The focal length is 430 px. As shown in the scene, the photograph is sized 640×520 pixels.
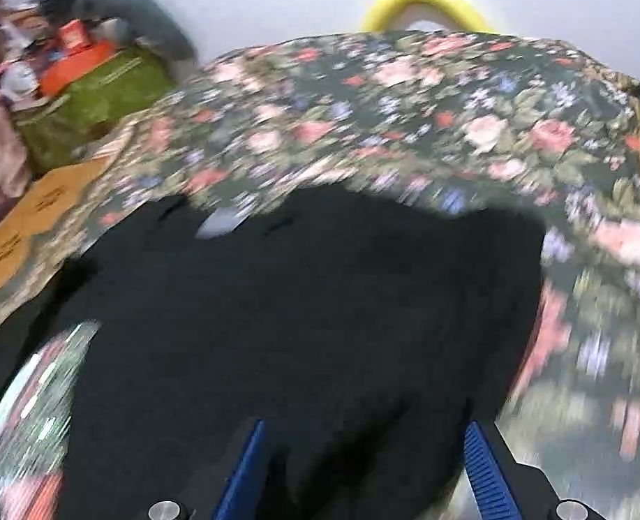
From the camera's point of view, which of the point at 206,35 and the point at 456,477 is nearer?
the point at 456,477

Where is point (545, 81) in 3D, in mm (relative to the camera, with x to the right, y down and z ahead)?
(228, -198, 382)

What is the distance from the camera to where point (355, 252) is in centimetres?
20.2

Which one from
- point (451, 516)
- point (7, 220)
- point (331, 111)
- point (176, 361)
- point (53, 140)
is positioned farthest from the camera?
point (53, 140)

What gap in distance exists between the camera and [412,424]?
139 mm

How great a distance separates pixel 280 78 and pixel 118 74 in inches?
44.91

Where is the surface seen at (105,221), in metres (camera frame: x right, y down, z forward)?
(-0.278, -0.058, 0.511)

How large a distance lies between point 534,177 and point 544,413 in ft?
0.796

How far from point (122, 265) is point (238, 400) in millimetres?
151

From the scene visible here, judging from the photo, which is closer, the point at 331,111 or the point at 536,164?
the point at 536,164

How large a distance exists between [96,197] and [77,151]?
1.123 m

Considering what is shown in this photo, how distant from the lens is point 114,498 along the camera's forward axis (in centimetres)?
13.2

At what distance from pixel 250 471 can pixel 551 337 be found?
136 millimetres

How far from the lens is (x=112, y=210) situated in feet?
1.715

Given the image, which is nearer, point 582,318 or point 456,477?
point 456,477

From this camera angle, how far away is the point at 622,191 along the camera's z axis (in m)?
0.276

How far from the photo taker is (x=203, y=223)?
0.909 ft

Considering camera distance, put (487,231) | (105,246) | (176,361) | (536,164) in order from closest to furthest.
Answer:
(176,361), (487,231), (105,246), (536,164)

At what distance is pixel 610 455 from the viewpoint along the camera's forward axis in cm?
11.6

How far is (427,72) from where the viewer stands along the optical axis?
1.582ft

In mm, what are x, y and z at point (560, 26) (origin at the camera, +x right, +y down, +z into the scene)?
(654, -704, 966)

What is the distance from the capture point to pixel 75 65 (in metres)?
1.221

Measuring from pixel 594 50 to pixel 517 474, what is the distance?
52.66 inches
